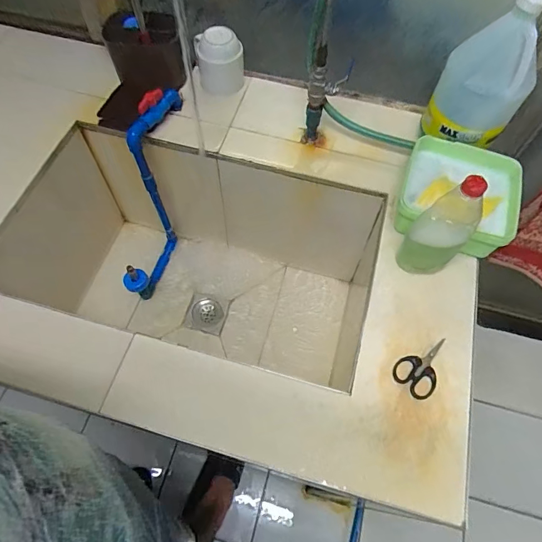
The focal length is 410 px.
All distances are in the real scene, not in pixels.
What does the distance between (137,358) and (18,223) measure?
33.05 inches

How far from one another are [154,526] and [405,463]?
0.354 m

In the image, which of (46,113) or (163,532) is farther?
(46,113)

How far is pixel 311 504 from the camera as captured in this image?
1293mm

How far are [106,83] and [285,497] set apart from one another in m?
1.282

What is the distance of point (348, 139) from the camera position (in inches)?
33.48

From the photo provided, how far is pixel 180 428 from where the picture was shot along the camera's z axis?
596 mm

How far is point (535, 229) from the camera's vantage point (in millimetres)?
1085

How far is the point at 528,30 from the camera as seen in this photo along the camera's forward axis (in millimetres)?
623

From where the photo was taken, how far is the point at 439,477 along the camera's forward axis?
1.837 feet

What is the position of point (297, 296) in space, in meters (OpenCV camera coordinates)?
(0.072, 0.069, 1.112)

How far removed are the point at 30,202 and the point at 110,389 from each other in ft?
2.543

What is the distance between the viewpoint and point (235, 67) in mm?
861

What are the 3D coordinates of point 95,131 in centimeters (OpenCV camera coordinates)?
(-38.6, -30.9, 89.4)

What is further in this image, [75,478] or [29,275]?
[29,275]

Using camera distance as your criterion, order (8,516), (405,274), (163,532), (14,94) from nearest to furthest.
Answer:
(8,516) → (163,532) → (405,274) → (14,94)

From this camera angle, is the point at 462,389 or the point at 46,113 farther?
the point at 46,113

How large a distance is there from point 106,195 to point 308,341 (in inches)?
26.49

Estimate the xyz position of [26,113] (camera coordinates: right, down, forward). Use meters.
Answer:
(-0.651, -0.421, 1.083)

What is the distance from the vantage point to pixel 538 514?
1.366 metres

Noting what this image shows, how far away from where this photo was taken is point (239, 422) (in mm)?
605

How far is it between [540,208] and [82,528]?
1.144 m

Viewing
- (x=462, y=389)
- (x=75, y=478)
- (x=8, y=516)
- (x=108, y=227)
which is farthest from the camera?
(x=108, y=227)
